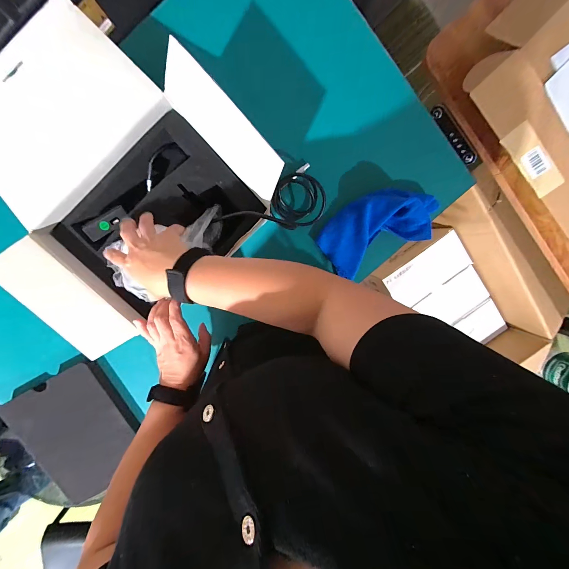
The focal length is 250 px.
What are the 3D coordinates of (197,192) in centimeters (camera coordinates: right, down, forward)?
(-13.1, -13.7, 38.0)

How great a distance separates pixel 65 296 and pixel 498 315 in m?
1.110

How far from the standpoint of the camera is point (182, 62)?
11.51 inches

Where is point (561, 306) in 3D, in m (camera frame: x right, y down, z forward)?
(0.790, 0.063, 0.723)

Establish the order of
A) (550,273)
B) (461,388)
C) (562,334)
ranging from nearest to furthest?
(461,388), (550,273), (562,334)

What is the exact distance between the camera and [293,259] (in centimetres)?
51.5

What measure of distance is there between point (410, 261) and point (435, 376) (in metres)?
0.618

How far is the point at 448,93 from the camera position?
0.520 meters

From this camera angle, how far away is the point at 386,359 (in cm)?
27.9

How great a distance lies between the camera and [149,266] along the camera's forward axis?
0.293 meters

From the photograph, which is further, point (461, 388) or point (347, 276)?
point (347, 276)

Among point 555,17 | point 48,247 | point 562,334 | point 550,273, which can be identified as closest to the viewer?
point 48,247

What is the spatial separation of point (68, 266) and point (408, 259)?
82.9 cm

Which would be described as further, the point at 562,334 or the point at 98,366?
the point at 562,334

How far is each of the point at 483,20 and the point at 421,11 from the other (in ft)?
2.760

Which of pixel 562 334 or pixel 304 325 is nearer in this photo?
pixel 304 325

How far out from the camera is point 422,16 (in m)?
1.016

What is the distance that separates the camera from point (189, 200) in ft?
1.257

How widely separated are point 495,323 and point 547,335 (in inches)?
5.09

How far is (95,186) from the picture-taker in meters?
0.358

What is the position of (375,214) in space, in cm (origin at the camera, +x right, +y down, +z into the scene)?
(16.9, -13.1, 47.1)

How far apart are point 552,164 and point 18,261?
2.828ft

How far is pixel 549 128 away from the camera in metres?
0.460
